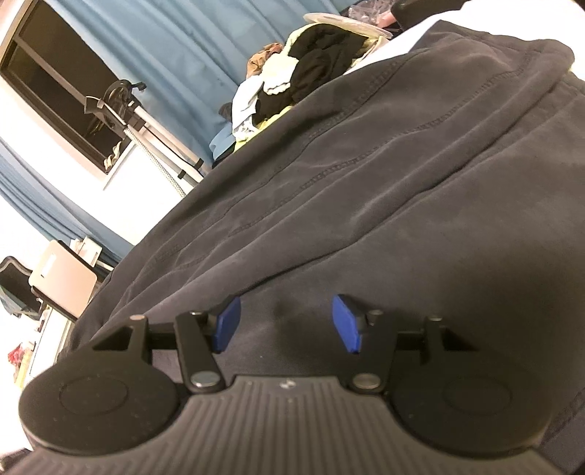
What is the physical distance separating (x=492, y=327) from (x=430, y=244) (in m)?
0.060

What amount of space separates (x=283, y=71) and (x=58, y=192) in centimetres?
175.0

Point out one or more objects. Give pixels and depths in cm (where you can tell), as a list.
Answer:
- metal stand (146, 124)
- chair (62, 278): 99.8 cm
- dark window (66, 95)

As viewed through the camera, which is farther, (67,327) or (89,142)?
(89,142)

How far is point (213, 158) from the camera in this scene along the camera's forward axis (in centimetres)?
124.6

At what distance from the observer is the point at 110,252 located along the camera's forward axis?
1699mm

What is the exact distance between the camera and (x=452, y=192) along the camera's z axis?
0.146 meters

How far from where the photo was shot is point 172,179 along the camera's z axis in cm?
115.4

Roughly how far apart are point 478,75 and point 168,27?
1423 millimetres

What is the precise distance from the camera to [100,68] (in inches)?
43.46

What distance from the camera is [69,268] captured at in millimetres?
1062

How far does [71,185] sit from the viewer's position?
4.741 feet

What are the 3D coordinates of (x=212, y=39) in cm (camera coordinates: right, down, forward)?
(-37.7, -98.8, 106.7)

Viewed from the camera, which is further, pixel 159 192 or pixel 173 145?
pixel 159 192

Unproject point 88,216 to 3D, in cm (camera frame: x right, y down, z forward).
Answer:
(-146.0, -14.4, 159.9)

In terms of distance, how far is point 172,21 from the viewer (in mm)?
941

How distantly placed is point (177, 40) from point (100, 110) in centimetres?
52.7

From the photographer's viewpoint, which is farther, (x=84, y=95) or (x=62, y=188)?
(x=62, y=188)
